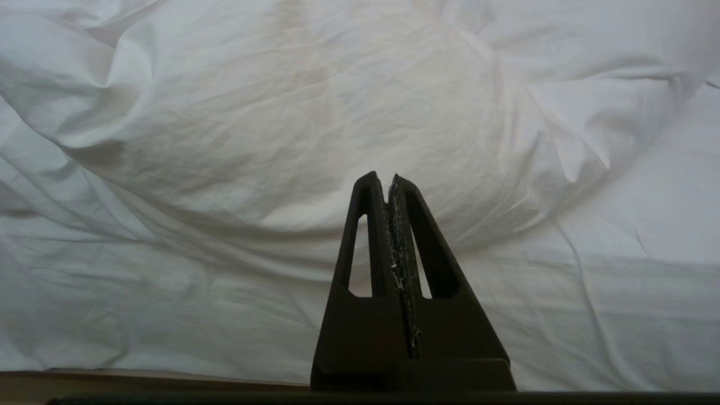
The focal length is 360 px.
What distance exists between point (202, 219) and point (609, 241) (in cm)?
35.2

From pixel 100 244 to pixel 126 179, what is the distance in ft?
0.70

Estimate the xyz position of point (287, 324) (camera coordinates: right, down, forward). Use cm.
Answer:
(-7.9, 13.0, 39.6)

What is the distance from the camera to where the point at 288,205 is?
238 mm

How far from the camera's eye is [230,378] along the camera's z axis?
0.47 meters

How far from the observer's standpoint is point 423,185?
0.830 feet

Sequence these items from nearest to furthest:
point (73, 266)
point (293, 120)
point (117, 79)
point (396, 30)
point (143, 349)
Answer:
point (117, 79)
point (293, 120)
point (396, 30)
point (73, 266)
point (143, 349)

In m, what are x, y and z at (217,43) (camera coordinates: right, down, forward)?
(-0.082, -0.092, 0.207)

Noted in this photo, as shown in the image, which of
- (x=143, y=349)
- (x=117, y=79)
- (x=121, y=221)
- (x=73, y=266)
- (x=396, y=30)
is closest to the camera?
(x=117, y=79)

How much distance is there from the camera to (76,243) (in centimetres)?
37.7

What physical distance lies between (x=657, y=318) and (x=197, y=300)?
46.5cm

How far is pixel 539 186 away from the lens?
28.8 centimetres

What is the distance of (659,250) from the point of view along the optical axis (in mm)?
337

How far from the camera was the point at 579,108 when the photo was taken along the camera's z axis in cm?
33.2

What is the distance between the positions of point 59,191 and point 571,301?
491 mm

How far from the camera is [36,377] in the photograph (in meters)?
0.49

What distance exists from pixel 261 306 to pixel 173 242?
11.4 cm

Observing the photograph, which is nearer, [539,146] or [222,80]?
[222,80]

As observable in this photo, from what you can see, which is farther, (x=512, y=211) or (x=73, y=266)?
(x=73, y=266)

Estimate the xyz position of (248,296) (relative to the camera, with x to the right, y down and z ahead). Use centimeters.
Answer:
(-11.7, 9.5, 37.9)

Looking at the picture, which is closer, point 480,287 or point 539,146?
point 539,146

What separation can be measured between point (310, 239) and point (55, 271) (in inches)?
13.04

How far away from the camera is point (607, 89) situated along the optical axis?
0.35 metres
